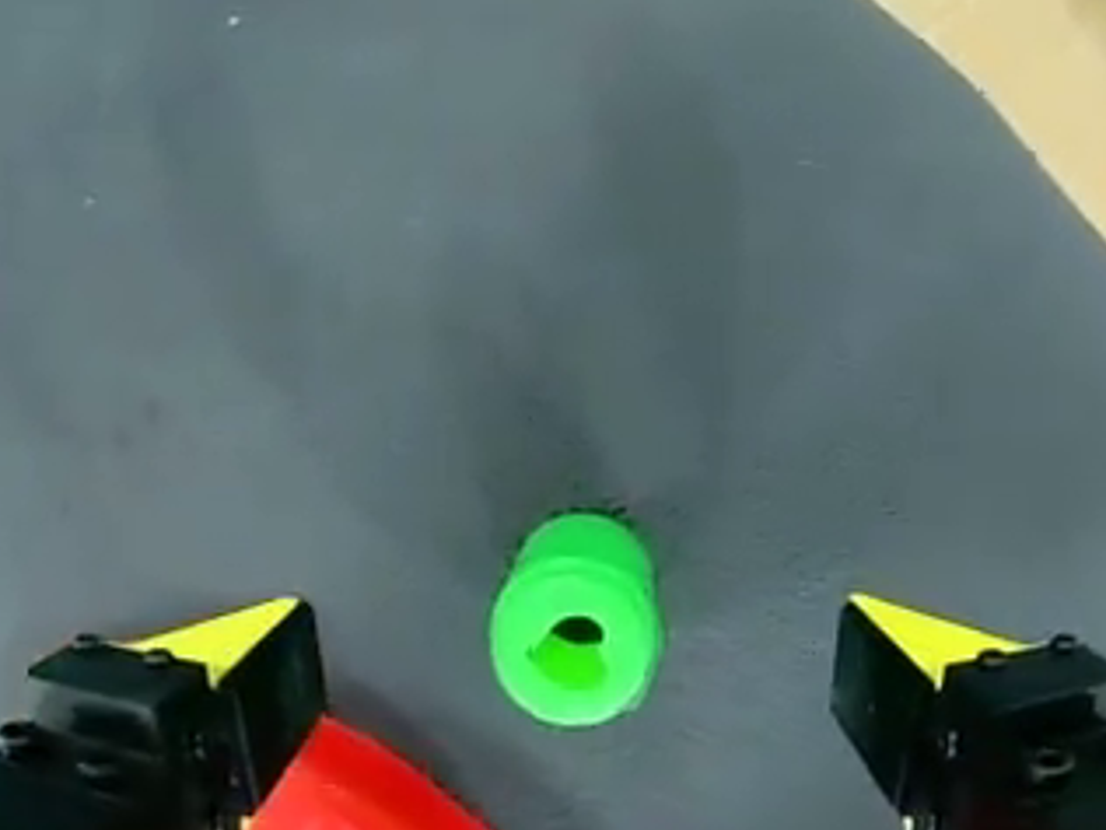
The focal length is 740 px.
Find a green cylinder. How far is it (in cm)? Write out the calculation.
Pixel: (579, 604)
Endpoints: (491, 619), (659, 619)
Apparent size = 659 - 491 = 168 px
Physical size: about 2.4 cm
Depth = focal length * physical size / apparent size = 740 * 2.4 / 168 = 10.6 cm
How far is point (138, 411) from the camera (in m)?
0.151
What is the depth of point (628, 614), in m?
0.099
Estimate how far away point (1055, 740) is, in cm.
6.3
